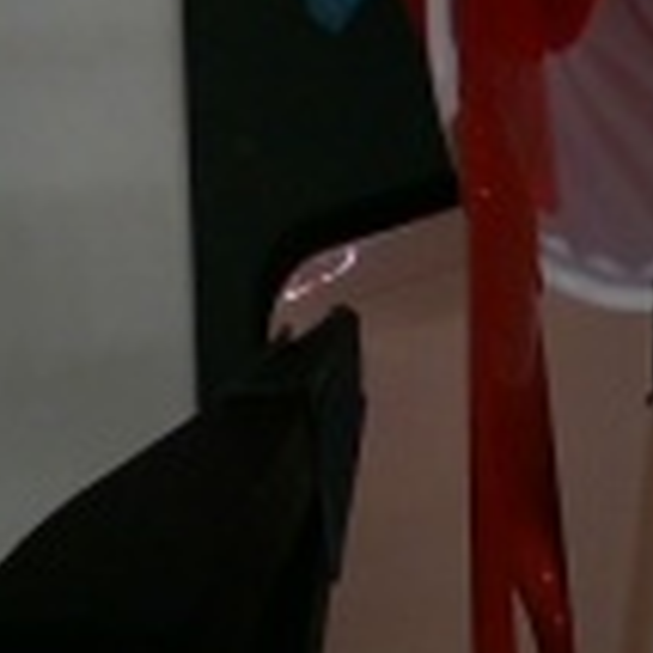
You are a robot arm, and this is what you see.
Which has the larger depth value, the surface at column 399, row 45 or the surface at column 643, row 399? Answer in JSON.
Answer:
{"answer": "surface at column 643, row 399"}
Tell me how far it is between the surface at column 448, row 430 and the surface at column 564, row 375. [cm] Answer in JSON.
Answer:
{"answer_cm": 4.4}
i need the depth for the surface at column 204, row 241
[cm] Answer in JSON.
Answer:
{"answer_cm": 27.8}
If you measured straight from the surface at column 399, row 45 to the surface at column 582, row 454 with a ruler, what would you get? [cm] Answer in JSON.
Answer:
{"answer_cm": 14.4}
I'd like the distance from the camera to the surface at column 448, row 430. [cm] Answer in JSON.
Answer:
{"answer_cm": 32.6}
What depth does the camera see the surface at column 582, row 454 at? [cm] Answer in JSON.
Answer:
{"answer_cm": 34.9}
